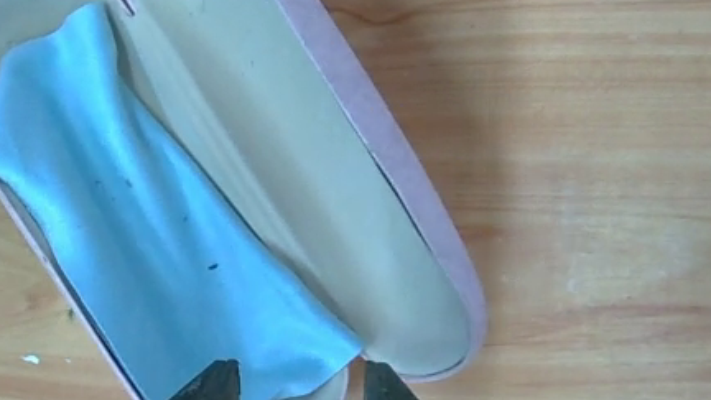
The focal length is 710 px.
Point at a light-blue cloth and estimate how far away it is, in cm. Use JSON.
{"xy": [191, 295], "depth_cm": 21.3}
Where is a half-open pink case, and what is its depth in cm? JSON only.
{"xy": [346, 241], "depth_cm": 19.9}
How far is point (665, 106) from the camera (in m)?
0.19
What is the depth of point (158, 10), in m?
0.21
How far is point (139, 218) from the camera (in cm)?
21.1
